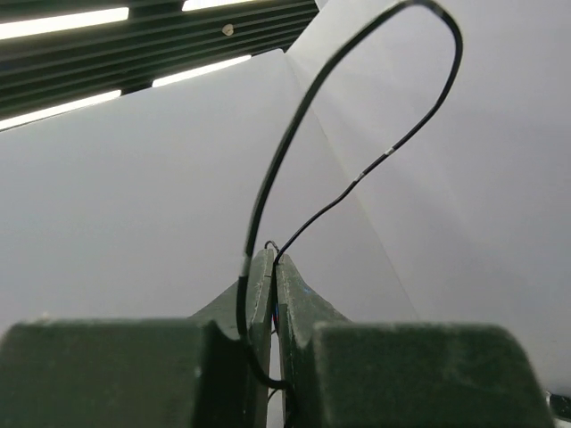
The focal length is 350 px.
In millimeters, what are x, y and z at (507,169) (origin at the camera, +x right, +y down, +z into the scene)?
(394, -82, 597)

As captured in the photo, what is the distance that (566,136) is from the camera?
1.690ft

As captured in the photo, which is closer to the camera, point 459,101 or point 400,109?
point 459,101

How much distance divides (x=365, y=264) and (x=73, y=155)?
2.207 feet

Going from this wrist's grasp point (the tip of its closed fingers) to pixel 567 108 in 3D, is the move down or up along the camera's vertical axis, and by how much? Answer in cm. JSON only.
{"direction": "up", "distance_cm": 17.5}

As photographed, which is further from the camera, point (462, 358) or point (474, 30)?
point (474, 30)

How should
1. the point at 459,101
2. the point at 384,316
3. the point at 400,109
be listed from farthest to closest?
1. the point at 384,316
2. the point at 400,109
3. the point at 459,101

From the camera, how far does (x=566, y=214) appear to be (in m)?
0.560

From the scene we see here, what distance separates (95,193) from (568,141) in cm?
76.5

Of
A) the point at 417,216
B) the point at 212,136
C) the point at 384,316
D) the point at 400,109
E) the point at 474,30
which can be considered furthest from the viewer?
the point at 384,316

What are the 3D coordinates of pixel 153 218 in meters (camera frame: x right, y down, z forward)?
(-0.232, 0.003, 0.652)

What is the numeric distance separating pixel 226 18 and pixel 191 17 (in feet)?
1.137

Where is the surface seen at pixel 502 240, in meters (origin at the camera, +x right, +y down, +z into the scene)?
(0.427, 0.044, 0.660)

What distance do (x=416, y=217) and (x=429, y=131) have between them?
0.202 meters

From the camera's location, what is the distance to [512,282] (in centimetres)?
68.3

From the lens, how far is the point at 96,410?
0.095 ft

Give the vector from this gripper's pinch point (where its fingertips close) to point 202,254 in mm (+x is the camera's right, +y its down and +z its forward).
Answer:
(-146, 55, 534)

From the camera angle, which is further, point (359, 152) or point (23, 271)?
point (359, 152)

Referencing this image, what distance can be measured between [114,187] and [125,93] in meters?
2.580

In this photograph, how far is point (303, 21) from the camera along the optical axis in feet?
11.157

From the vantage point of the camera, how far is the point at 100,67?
94.88 inches

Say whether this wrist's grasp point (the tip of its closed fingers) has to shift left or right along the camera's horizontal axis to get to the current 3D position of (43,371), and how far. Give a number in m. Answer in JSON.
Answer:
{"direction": "left", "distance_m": 0.020}

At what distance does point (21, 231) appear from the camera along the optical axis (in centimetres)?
55.3

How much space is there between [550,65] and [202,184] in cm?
60.0

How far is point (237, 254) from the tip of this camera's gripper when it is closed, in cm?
57.7

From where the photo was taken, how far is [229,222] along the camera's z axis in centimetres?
72.2

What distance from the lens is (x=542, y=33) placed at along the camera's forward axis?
48.2 centimetres
